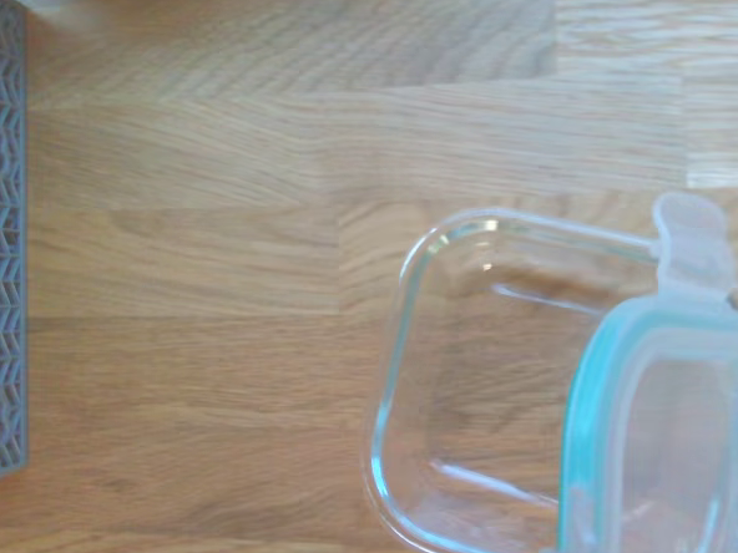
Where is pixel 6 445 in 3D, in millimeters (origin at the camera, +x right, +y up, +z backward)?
(-167, -78, -353)

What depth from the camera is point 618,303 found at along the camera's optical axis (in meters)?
0.311

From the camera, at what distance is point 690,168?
1.012 feet

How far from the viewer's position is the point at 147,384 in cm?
35.8

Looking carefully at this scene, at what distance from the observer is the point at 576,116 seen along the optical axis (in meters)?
0.319

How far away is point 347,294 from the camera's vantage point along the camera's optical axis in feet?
1.111

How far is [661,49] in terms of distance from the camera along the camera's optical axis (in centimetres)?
31.3

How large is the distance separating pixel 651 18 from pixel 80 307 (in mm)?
291

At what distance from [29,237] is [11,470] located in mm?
111

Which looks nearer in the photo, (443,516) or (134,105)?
(443,516)

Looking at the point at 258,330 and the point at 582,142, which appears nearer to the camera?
the point at 582,142

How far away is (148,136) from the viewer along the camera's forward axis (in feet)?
1.188

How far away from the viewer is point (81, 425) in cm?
36.4

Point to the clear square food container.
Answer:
[478, 392]

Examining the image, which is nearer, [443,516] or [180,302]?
[443,516]

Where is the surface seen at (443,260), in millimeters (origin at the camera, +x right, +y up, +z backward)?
(33, 7, -329)

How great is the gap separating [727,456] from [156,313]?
0.844ft

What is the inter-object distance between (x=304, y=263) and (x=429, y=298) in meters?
0.060

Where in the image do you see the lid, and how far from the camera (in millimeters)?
(672,430), 302 millimeters
